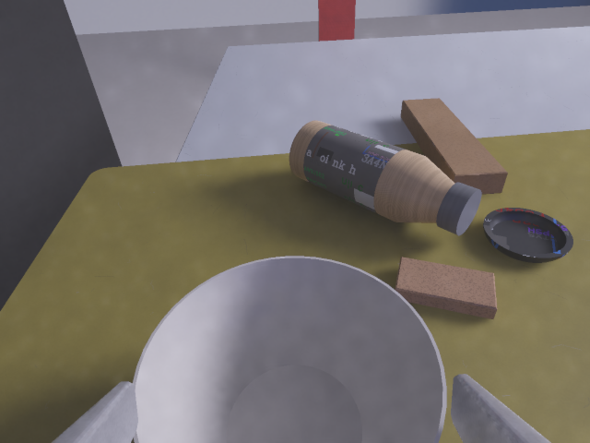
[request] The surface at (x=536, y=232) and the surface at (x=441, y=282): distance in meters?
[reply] 0.090
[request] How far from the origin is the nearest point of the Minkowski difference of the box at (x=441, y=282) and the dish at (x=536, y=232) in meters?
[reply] 0.025
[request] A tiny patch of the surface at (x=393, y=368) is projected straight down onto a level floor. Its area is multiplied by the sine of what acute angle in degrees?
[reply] 28
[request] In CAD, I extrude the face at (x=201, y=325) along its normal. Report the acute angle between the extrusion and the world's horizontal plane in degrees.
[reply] 20
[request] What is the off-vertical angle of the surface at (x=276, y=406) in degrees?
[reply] 90
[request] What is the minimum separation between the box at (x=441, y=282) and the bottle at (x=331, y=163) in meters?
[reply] 0.022
